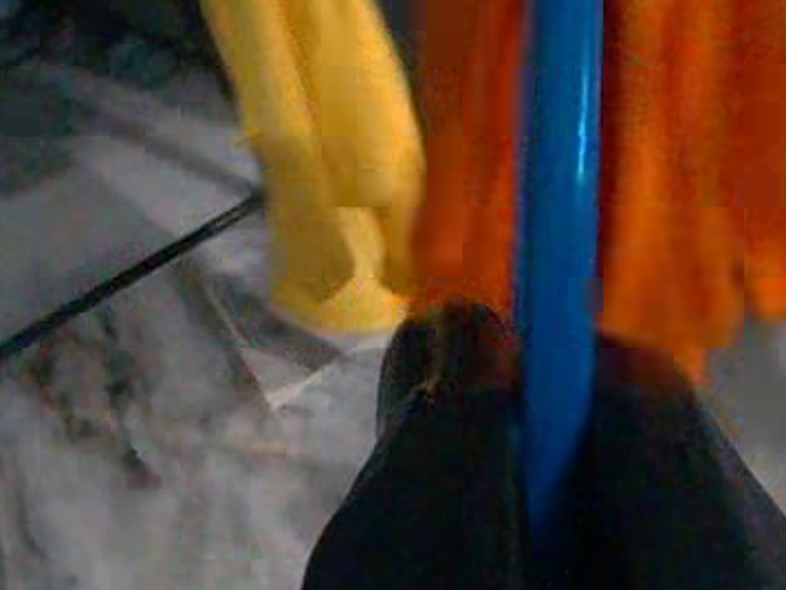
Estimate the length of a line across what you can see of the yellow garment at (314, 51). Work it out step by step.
Physical size ≈ 11.5 cm
Endpoints: (228, 65), (389, 39)
Apparent size = √((389 − 228)² + (65 − 39)²) = 163 px
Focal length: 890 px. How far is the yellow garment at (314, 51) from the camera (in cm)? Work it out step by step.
Distance from the camera = focal length × physical size / apparent size = 890 × 11.5 / 163 = 62.8 cm
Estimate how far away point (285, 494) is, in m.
0.863
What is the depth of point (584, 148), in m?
0.080
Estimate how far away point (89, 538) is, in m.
0.845
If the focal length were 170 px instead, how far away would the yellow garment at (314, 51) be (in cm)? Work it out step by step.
Distance from the camera = focal length × physical size / apparent size = 170 × 11.5 / 163 = 12.0 cm
